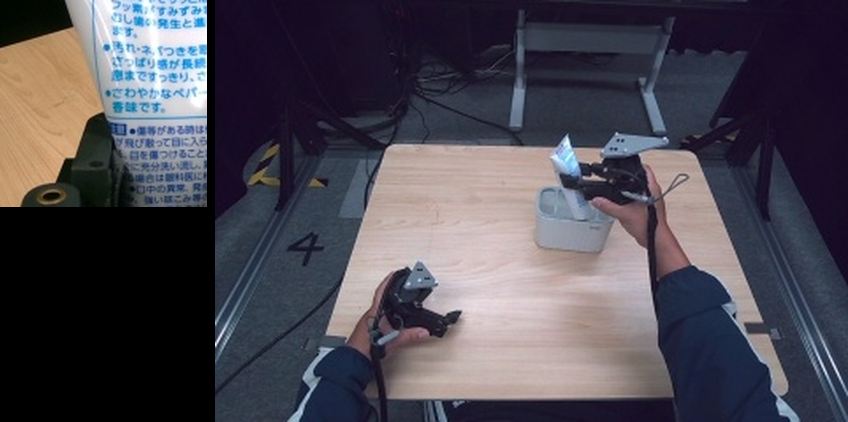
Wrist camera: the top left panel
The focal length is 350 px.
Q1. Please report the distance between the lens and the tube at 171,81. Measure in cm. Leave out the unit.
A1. 7.6

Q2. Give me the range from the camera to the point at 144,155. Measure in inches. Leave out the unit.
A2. 3.2

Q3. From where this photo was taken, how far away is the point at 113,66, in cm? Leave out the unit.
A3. 7.8

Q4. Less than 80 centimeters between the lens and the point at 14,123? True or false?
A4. True.

